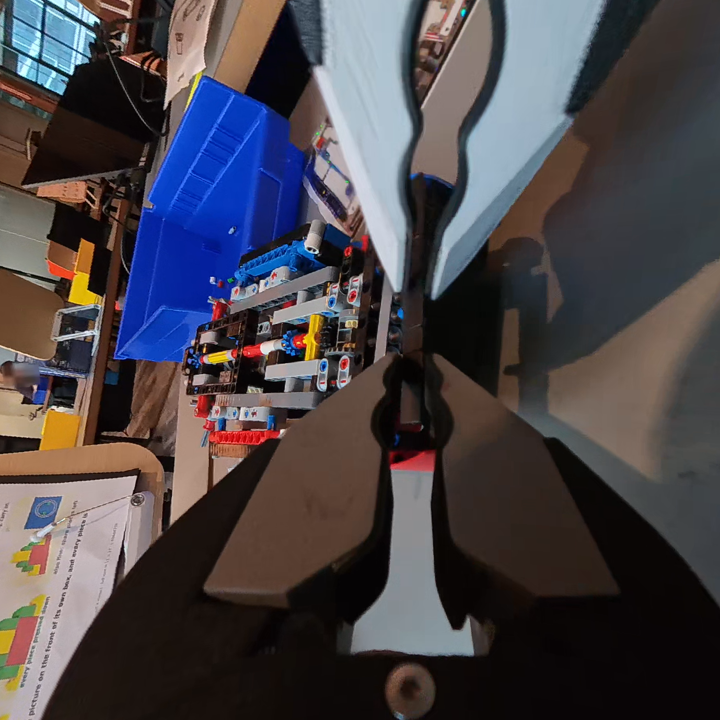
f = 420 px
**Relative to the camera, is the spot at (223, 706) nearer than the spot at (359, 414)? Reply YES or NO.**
YES

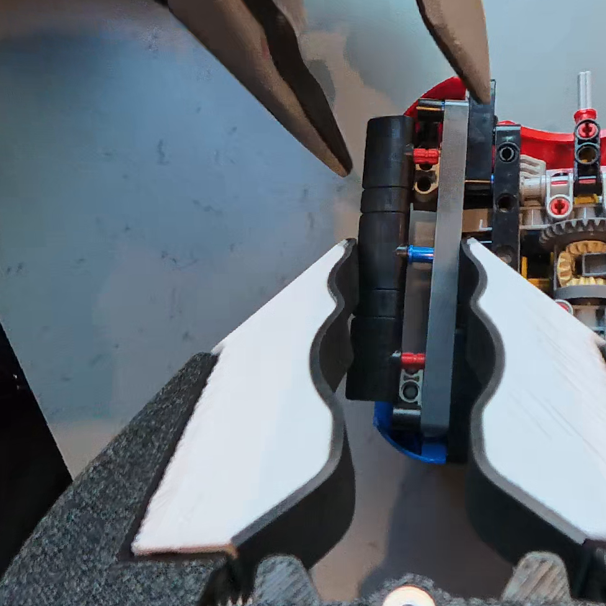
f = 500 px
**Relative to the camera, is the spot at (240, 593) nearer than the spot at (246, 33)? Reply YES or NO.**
YES

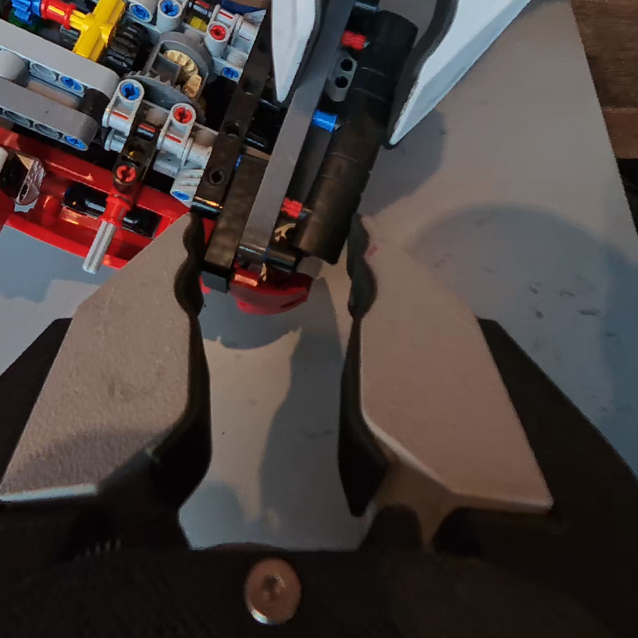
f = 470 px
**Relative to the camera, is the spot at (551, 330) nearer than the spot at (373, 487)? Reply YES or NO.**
NO

